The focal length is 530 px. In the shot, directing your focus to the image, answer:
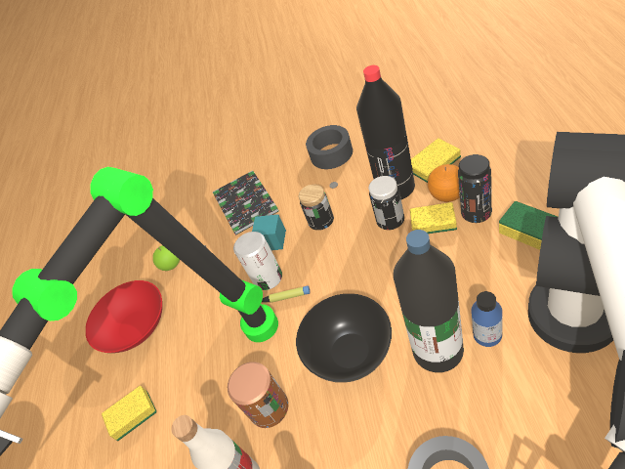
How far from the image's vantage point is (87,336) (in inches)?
42.98

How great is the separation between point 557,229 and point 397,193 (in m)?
0.36

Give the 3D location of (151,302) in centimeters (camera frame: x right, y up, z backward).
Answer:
(-35.2, -14.9, -115.3)

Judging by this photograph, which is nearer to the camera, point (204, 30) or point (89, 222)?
point (89, 222)

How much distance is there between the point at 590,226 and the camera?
675mm

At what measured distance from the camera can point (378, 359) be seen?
0.92 meters

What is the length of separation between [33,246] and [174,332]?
22.90 inches

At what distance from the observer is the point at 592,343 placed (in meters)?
0.83

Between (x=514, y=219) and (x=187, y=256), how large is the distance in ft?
2.03

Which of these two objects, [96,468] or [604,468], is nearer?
[604,468]

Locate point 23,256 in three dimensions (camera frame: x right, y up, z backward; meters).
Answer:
(-0.766, -0.058, -1.397)

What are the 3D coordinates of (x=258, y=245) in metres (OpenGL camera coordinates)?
(-0.106, -0.022, -1.026)

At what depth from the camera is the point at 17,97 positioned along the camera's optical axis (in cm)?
204.2

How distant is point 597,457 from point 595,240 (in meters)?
0.33

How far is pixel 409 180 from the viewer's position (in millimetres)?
1146

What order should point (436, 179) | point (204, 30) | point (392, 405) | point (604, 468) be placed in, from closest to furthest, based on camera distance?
point (604, 468)
point (392, 405)
point (436, 179)
point (204, 30)

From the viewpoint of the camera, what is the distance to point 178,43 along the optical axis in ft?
6.47

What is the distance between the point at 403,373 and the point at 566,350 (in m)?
0.27

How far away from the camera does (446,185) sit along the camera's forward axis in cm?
107.8

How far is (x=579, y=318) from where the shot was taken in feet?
2.71

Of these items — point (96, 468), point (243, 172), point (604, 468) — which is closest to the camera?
point (604, 468)

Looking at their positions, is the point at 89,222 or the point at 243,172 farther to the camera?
the point at 243,172

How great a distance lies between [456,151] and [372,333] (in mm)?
480
